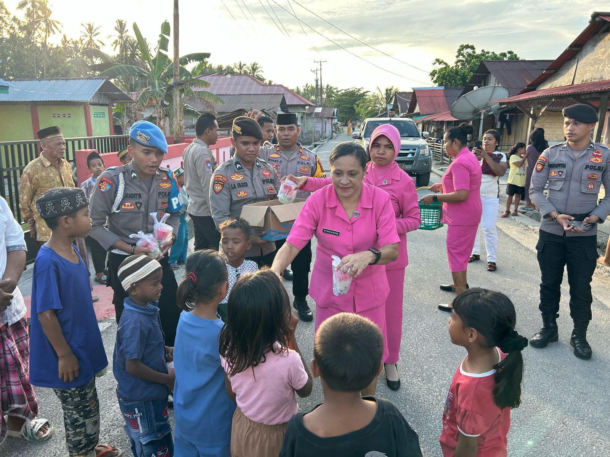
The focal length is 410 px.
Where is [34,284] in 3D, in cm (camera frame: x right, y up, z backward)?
(-149, -31, -227)

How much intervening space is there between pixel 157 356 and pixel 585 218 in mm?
3582

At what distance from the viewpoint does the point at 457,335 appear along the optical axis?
2.01 meters

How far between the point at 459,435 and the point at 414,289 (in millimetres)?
3646

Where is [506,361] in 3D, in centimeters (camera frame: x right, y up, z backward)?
(91, -60, -186)

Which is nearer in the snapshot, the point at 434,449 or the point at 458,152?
the point at 434,449

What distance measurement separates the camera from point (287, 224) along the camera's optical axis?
142 inches

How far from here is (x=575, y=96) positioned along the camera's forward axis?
28.8 ft

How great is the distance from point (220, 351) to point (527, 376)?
287 centimetres

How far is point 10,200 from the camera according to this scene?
6.07 meters

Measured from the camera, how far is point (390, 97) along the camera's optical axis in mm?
72938

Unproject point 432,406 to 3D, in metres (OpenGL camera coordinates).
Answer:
(0.96, -1.34, -3.10)

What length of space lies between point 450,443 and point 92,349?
2040mm

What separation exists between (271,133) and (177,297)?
18.8ft

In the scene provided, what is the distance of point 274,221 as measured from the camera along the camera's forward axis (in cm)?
352

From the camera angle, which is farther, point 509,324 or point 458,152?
point 458,152

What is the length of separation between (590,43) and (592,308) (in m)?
9.94

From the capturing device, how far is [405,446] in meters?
1.42

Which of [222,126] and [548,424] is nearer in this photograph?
[548,424]

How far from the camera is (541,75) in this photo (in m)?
13.8

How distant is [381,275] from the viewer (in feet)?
8.99

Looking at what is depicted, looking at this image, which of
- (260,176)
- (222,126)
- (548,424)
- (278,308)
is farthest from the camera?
(222,126)

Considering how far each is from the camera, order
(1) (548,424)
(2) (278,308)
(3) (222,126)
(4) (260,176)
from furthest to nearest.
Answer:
(3) (222,126), (4) (260,176), (1) (548,424), (2) (278,308)
